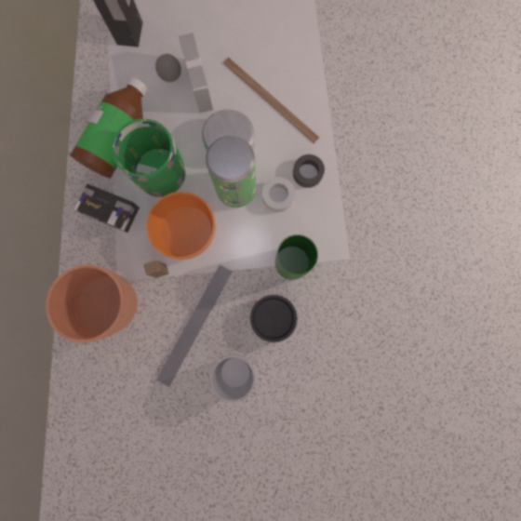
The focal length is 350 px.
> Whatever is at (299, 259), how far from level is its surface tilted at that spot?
0°.
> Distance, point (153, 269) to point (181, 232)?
8.6 centimetres.
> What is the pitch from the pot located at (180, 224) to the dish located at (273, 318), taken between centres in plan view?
19.9 centimetres.
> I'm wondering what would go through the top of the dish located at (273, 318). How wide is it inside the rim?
6.3 centimetres.
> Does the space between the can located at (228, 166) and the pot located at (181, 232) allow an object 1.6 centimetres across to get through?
Yes.
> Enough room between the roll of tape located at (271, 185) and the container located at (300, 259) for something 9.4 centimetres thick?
No.
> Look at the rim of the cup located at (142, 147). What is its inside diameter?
8.0 centimetres.
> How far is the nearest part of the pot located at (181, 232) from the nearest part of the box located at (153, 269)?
1.0 centimetres.
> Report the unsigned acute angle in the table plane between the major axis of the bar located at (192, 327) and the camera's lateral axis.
62°.
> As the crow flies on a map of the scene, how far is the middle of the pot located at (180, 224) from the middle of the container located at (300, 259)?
18.0 centimetres.
